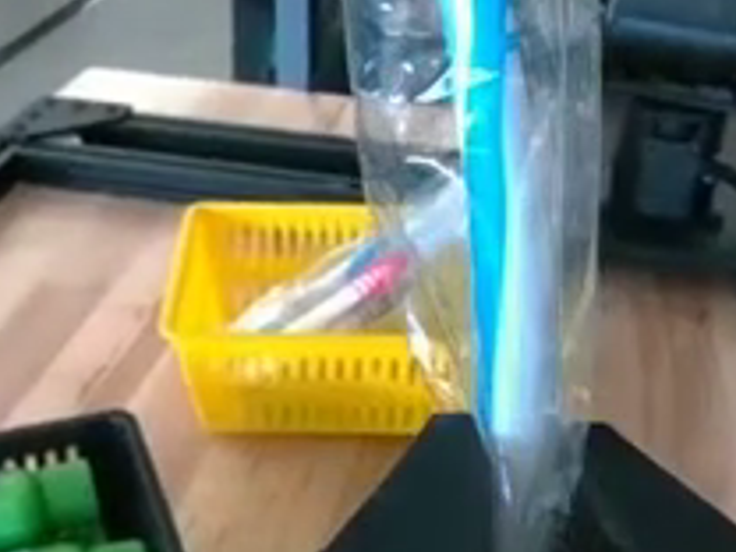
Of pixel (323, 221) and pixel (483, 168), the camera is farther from pixel (323, 221).
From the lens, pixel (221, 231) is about 20.9 in away.
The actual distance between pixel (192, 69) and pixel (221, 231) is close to 111.3 in.
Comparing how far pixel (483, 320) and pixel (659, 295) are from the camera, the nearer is pixel (483, 320).
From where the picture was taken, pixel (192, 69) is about 128.7 in away.
